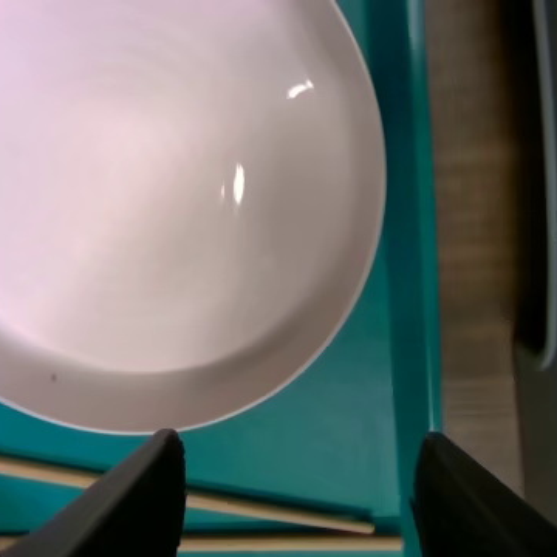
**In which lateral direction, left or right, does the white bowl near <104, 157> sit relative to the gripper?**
Left.

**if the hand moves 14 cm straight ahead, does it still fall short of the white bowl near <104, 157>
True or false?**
False.

